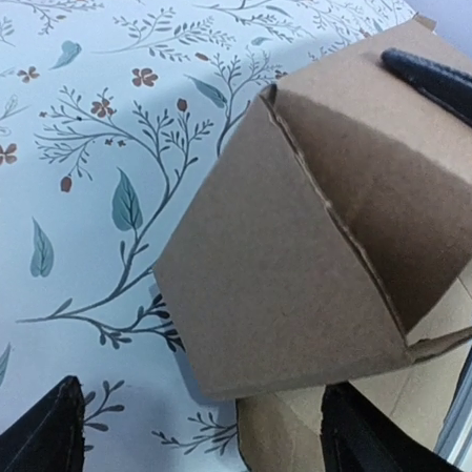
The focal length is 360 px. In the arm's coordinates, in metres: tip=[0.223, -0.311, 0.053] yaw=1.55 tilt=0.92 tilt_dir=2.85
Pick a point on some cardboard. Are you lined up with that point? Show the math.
Cardboard: pixel (349, 199)
Going straight down, the gripper lands at: (161, 390)
Error right in the image ≈ 0.007 m
Error up in the image ≈ 0.037 m
Image right, in the arm's axes = (cos(yaw), sin(yaw)) = (cos(1.55), sin(1.55)) = (0.021, 1.000)
Image up, in the arm's axes = (-sin(yaw), cos(yaw)) = (-1.000, 0.021)
Move = error right × image right + error up × image up = 0.007 × (0.021, 1.000) + 0.037 × (-1.000, 0.021) = (-0.037, 0.008) m
Goal = tip + move = (0.223, -0.311) + (-0.037, 0.008) = (0.186, -0.303) m
Length of the move = √((-0.037)² + 0.008²) = 0.038 m
Lined up (within 0.02 m)? 0.038 ≥ 0.02, so no
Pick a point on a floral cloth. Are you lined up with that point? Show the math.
Floral cloth: pixel (55, 106)
Going straight down, the gripper lands at: (161, 390)
Error right in the image ≈ -0.067 m
Error up in the image ≈ 0.134 m
Image right, in the arm's axes = (cos(yaw), sin(yaw)) = (cos(1.55), sin(1.55)) = (0.021, 1.000)
Image up, in the arm's axes = (-sin(yaw), cos(yaw)) = (-1.000, 0.021)
Move = error right × image right + error up × image up = -0.067 × (0.021, 1.000) + 0.134 × (-1.000, 0.021) = (-0.135, -0.064) m
Goal = tip + move = (0.223, -0.311) + (-0.135, -0.064) = (0.088, -0.375) m
Length of the move = √((-0.135)² + (-0.064)²) = 0.149 m
Lined up (within 0.02 m)? 0.149 ≥ 0.02, so no
